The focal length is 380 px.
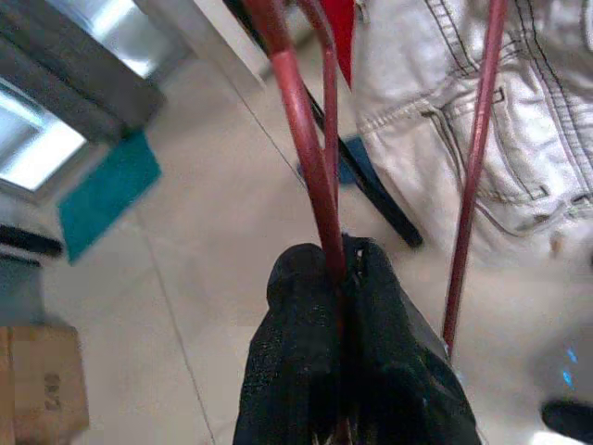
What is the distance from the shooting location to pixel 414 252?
892 mm

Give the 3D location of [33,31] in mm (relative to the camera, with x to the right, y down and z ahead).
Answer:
(-716, -515, 1014)

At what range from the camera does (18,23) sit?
3.260ft

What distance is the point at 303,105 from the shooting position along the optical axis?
6.6 cm

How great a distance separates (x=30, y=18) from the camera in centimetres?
100.1

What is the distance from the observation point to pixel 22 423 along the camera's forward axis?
954mm

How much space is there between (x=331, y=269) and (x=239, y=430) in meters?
0.03

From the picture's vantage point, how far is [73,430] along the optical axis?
103.9 cm

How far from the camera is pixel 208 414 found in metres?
0.96

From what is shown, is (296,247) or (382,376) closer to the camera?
(382,376)

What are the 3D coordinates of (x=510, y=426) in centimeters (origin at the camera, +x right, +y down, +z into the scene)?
(41.7, 40.5, 75.5)

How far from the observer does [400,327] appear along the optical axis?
6.4 centimetres

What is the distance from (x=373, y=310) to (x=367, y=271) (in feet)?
0.03

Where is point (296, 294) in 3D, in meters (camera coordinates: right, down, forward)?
(-0.001, 0.013, 0.071)

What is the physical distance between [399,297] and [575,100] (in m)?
0.26

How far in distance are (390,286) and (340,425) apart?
0.086 ft

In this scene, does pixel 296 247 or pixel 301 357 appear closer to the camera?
pixel 301 357

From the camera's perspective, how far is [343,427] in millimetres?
67
